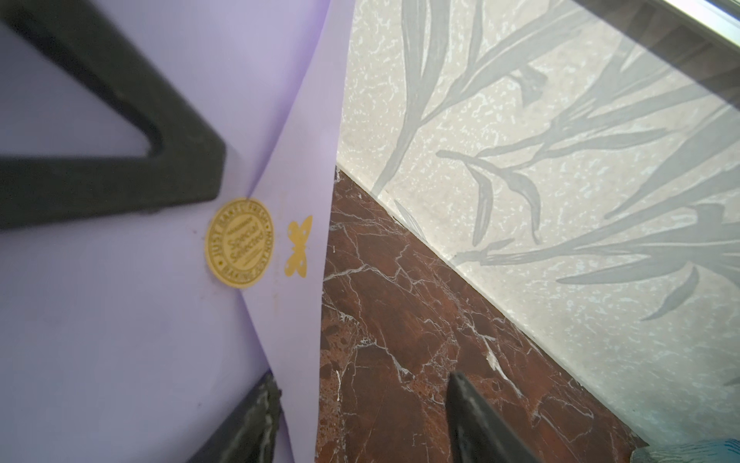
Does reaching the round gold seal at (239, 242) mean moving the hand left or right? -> left
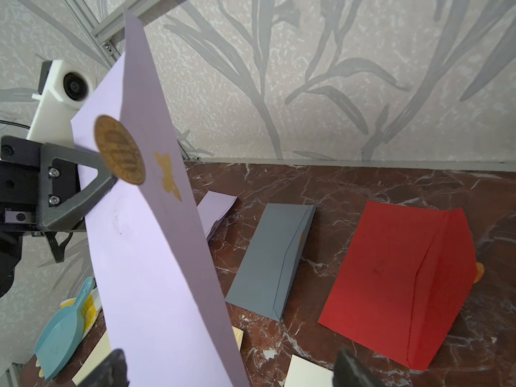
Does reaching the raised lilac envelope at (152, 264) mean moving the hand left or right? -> left
